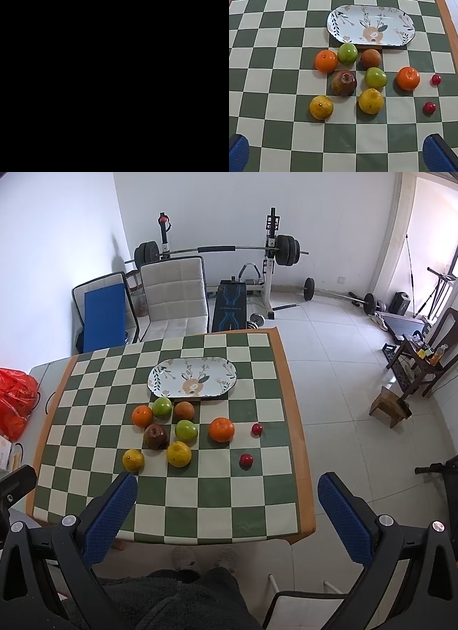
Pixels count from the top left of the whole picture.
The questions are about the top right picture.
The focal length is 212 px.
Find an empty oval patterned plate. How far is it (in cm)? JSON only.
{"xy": [371, 26], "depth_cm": 66.6}
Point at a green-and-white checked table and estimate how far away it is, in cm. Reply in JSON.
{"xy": [278, 143], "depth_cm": 51.4}
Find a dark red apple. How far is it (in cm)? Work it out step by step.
Pixel: (344, 82)
Edges: (344, 70), (344, 96)
Span in pixels = 96 - 70 = 26 px
Actual span ≈ 6.8 cm
Distance = focal length × actual span / span in pixels = 212 × 6.8 / 26 = 55.4 cm
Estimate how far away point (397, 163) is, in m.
0.49
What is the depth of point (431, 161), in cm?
9.9
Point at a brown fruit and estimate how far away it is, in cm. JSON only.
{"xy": [370, 58], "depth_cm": 56.5}
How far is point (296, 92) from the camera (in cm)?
57.8
